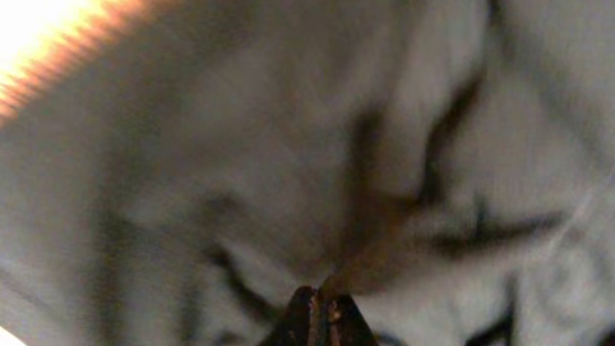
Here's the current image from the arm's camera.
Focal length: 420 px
The point at (29, 141) is how far from the camera, in m? Round it.
=> Looks like 0.13 metres.
Depth estimate for the point at (324, 132), please. [m] Round it.
=> About 0.12 metres.
distance camera the point at (1, 202)
[m] Round it.
=> The camera is 0.13 metres from the point at (1, 202).
In this picture, how far from the camera is the point at (522, 162), in m? Round it.
=> Depth: 0.12 metres.
distance the point at (29, 141) and the point at (324, 132)
[m] Round it.
=> 0.09 metres or so.
